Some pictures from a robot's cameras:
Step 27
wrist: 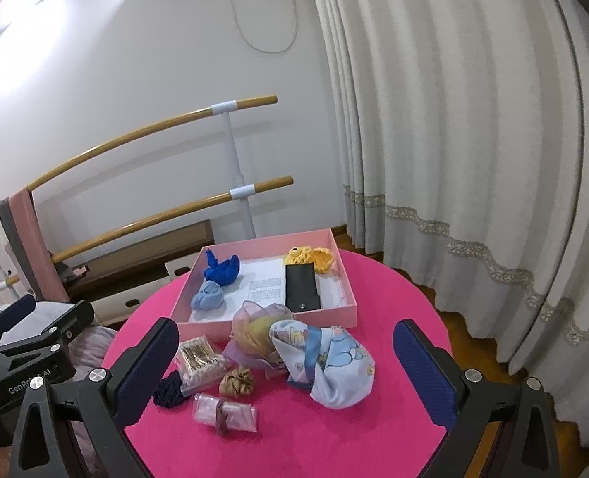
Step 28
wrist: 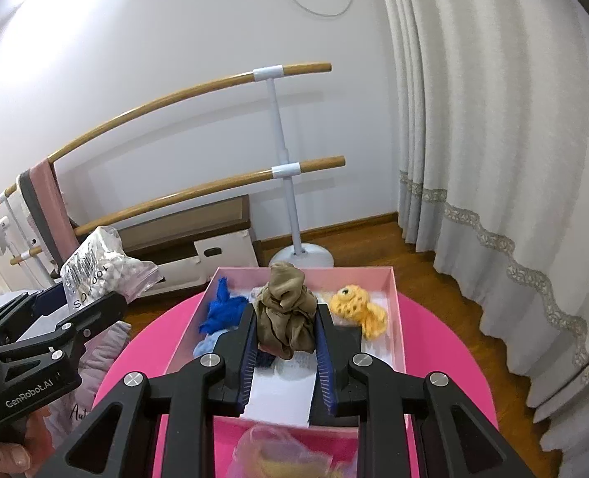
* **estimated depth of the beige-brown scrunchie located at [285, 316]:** 107 millimeters.
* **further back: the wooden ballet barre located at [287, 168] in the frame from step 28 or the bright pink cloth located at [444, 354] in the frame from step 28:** The wooden ballet barre.
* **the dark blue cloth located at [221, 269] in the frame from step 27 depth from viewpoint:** 492 millimeters.
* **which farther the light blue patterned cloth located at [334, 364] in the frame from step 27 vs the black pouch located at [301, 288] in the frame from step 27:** The black pouch.
